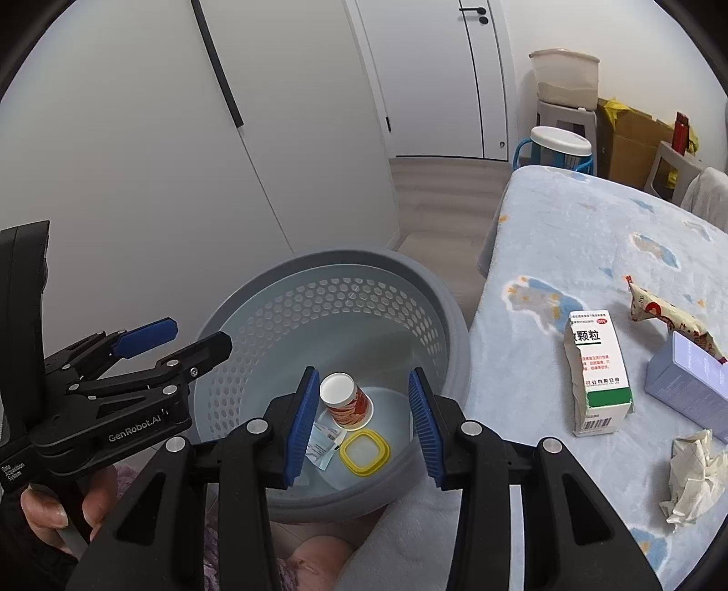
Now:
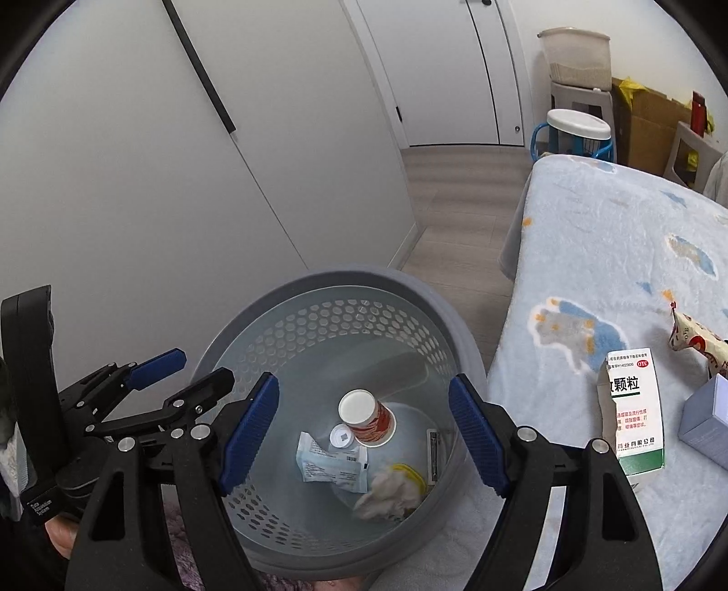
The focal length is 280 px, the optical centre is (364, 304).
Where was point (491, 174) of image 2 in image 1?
[473, 185]
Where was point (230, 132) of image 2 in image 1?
[238, 126]
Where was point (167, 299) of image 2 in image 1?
[166, 277]
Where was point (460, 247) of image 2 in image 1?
[440, 253]
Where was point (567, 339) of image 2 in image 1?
[536, 307]
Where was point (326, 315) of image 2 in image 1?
[322, 293]
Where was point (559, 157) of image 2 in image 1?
[537, 168]
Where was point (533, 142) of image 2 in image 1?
[516, 158]
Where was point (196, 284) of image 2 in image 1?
[195, 265]
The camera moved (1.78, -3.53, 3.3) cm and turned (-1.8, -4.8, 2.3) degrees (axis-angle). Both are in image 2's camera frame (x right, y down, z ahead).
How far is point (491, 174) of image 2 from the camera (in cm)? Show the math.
Match in image 1: (473, 185)
Lens distortion: too large to triangulate
Depth by eye ≈ 120.1 cm
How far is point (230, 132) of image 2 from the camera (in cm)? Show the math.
Match in image 1: (238, 126)
Lens distortion: too large to triangulate
Depth by eye ≈ 36.2 cm
